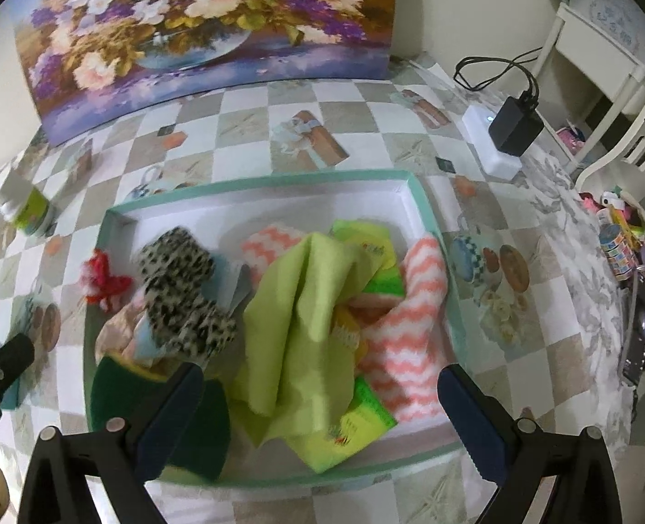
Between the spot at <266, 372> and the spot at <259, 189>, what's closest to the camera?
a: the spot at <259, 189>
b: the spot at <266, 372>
b: the spot at <266, 372>
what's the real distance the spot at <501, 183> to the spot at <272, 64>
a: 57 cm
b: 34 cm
b: 34 cm
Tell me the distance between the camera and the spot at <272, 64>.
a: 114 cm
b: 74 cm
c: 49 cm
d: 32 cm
d: 32 cm
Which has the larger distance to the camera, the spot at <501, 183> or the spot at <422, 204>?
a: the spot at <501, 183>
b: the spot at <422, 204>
a: the spot at <501, 183>
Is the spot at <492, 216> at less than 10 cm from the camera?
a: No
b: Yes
a: No
